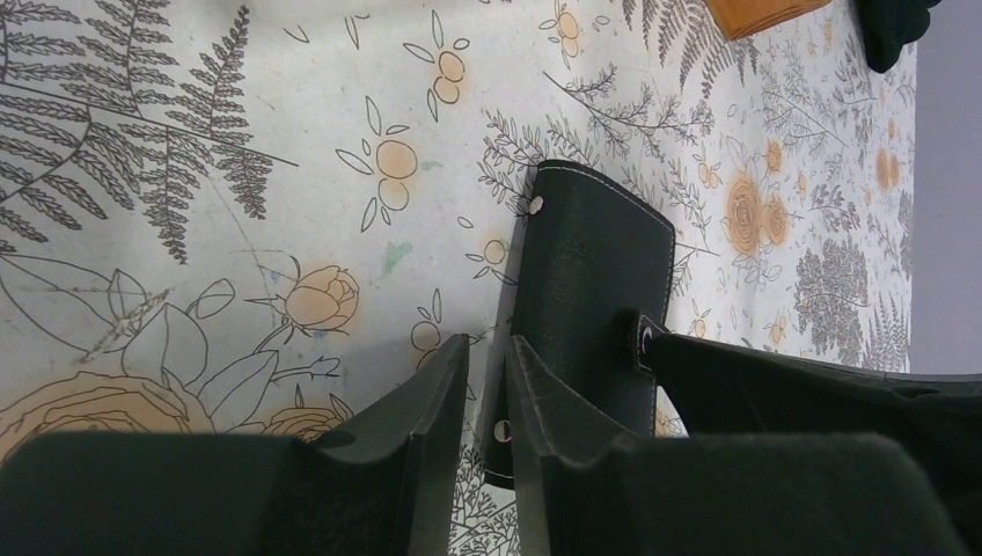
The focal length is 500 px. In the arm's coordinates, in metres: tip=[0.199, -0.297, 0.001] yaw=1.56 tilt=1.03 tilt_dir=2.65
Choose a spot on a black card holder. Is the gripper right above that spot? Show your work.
Black card holder: pixel (598, 251)
Going straight down, the gripper lands at: (472, 343)
Error right in the picture ≈ 0.048 m
Error up in the picture ≈ 0.030 m
Picture right, in the arm's axes = (cos(yaw), sin(yaw)) = (cos(1.56), sin(1.56)) = (0.011, 1.000)
Picture up, in the arm's axes = (-sin(yaw), cos(yaw)) = (-1.000, 0.011)
Move = error right × picture right + error up × picture up = 0.048 × (0.011, 1.000) + 0.030 × (-1.000, 0.011) = (-0.029, 0.048) m
Target = tip + move = (0.199, -0.297) + (-0.029, 0.048) = (0.170, -0.249) m
Length of the move = √((-0.029)² + 0.048²) = 0.056 m
Lined up (within 0.02 m)? 0.056 ≥ 0.02, so no
